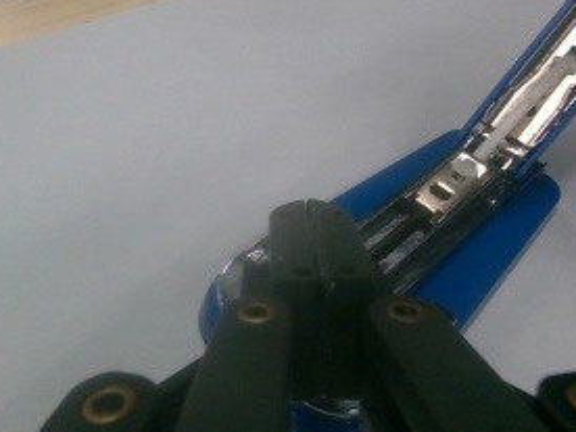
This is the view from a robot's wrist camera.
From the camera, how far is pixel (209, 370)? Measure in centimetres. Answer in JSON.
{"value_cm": 6.1}

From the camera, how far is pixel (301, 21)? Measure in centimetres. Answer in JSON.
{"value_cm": 25.6}

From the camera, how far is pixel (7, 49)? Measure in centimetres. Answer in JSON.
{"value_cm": 21.0}

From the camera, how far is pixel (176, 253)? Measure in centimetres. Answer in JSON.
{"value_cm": 14.5}

